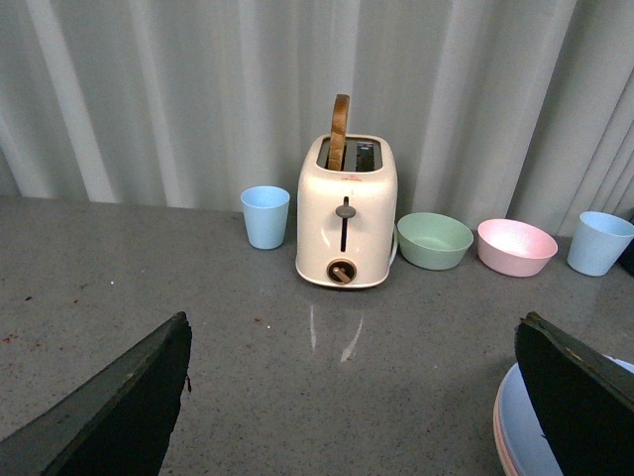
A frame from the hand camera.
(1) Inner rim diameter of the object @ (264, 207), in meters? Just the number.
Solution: 0.072
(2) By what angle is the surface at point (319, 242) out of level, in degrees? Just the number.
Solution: 88
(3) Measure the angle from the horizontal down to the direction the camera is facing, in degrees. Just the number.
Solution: 30
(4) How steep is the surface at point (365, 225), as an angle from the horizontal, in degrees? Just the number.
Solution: 88
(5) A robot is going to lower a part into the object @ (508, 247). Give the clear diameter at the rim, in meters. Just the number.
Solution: 0.111
